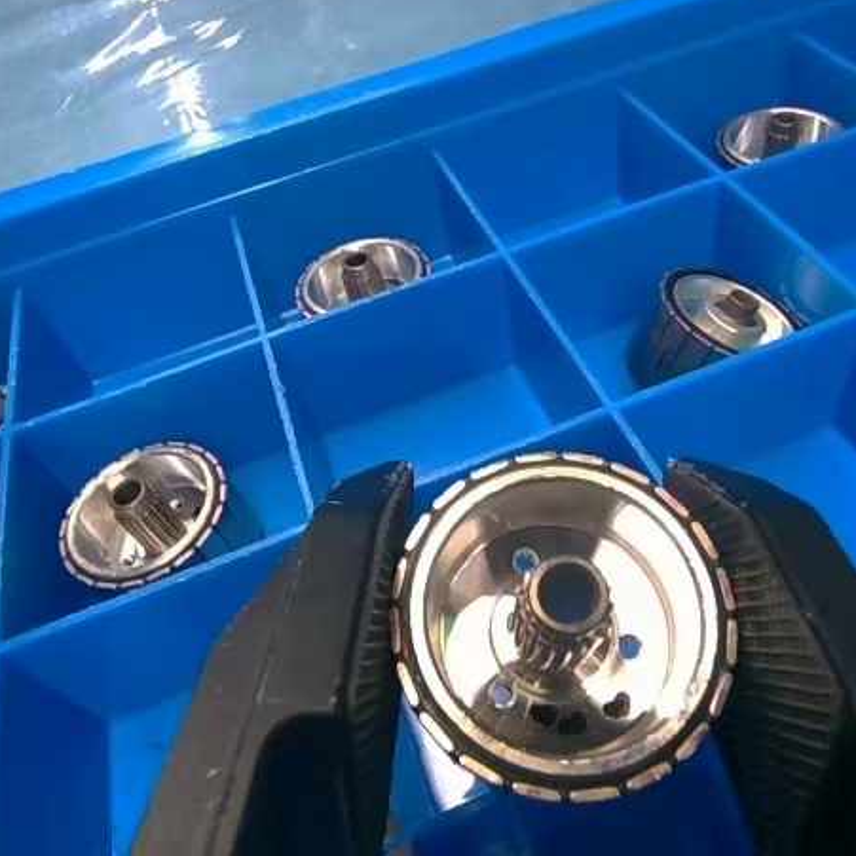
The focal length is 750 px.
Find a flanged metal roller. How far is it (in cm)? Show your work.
Pixel: (564, 632)
Edge pixels: (564, 454), (564, 800)
Span in the image = 800 − 454 = 346 px
Physical span ≈ 3.6 cm
Distance = focal length × physical span ÷ span in the image = 750 × 3.6 ÷ 346 = 7.8 cm
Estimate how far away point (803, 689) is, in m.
0.065
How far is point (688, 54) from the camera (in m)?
0.199
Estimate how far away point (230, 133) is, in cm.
17.5
